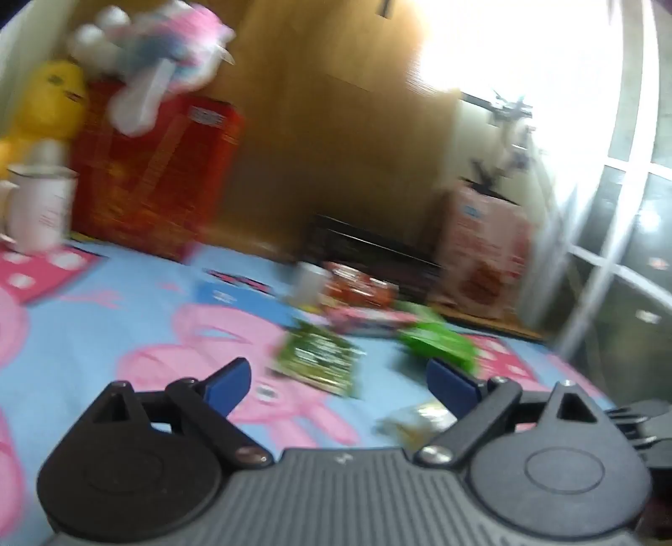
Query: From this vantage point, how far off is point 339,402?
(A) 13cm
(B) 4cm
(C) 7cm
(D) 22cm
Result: D
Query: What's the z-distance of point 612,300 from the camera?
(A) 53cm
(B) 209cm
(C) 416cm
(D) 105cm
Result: A
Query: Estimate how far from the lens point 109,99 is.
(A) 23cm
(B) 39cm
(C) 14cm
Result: A
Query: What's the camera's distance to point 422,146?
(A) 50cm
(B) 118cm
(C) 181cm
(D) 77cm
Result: A
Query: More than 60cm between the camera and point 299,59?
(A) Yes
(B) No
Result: B
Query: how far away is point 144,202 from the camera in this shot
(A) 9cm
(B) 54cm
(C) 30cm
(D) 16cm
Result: C
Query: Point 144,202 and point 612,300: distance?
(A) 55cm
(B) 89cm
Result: B
